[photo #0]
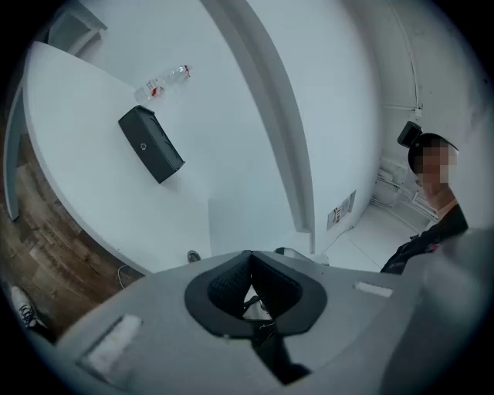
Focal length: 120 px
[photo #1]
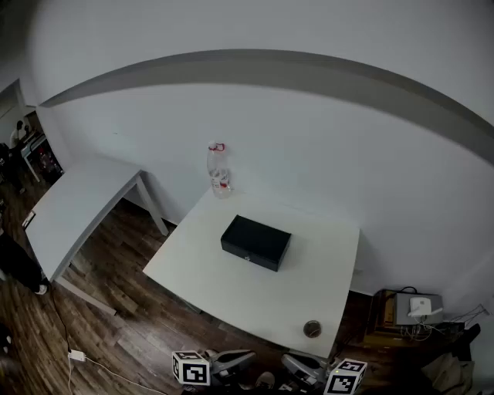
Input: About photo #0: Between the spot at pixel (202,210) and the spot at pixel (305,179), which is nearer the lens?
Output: The spot at pixel (202,210).
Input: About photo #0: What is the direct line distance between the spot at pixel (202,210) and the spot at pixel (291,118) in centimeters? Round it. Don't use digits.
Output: Seventy-three centimetres.
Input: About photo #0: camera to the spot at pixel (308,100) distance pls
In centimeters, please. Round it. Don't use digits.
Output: Forty-nine centimetres.
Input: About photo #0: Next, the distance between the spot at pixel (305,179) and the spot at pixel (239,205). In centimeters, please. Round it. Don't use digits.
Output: Fifty-five centimetres.
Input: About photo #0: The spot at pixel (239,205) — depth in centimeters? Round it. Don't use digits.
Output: Eighty-six centimetres.
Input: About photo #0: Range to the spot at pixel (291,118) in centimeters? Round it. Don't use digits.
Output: Fifty-nine centimetres.
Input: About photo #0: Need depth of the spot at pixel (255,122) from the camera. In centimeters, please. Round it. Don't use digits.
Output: Sixty-one centimetres.
